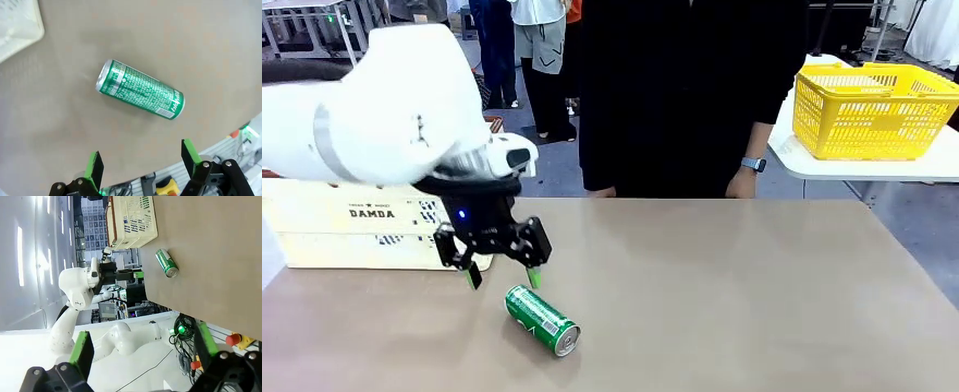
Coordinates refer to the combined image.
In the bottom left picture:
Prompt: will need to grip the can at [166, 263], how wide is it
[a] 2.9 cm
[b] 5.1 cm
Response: b

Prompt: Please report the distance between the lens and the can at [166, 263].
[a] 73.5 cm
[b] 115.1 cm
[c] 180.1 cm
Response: a

